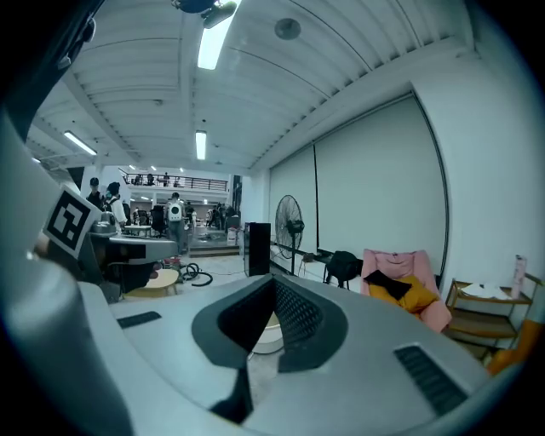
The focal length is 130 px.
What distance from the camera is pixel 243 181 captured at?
5.750 meters

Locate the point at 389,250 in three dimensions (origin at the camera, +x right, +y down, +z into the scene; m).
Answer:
(1.318, 0.450, 1.160)

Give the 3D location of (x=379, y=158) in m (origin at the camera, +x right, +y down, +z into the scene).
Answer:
(1.293, -0.656, 1.273)

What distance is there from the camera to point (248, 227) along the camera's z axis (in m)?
2.345

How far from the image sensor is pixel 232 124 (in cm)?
224.7

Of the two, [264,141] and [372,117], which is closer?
[372,117]

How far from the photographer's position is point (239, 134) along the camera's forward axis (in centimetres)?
258.0

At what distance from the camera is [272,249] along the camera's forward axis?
316.8 cm

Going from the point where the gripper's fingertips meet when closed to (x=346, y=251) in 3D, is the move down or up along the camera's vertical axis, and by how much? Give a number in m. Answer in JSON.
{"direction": "down", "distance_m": 0.509}

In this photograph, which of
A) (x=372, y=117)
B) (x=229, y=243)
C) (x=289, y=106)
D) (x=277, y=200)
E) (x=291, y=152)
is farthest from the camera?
(x=229, y=243)

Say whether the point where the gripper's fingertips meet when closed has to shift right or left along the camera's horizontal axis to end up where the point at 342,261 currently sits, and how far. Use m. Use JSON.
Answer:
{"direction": "right", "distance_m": 0.879}

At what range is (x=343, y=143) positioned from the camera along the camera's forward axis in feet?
5.641

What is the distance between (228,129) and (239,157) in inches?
55.98

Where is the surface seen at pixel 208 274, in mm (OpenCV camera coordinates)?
(-1347, 1271, 2283)

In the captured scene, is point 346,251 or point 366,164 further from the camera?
point 346,251

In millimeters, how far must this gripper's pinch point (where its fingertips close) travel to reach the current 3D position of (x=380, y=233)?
1739

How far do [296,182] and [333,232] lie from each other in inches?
53.34

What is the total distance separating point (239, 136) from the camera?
2.676 m

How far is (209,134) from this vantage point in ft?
8.129

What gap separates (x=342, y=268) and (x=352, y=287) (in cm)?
27.6

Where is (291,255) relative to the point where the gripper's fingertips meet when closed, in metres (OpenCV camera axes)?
(0.227, 0.529, 1.531)

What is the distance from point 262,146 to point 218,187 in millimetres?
3863

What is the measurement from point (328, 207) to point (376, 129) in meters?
1.343

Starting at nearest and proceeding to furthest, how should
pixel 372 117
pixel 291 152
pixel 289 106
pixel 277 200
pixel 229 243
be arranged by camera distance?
pixel 372 117
pixel 289 106
pixel 291 152
pixel 277 200
pixel 229 243

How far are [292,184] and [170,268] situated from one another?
9.554 feet

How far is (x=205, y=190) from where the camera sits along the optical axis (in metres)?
5.793
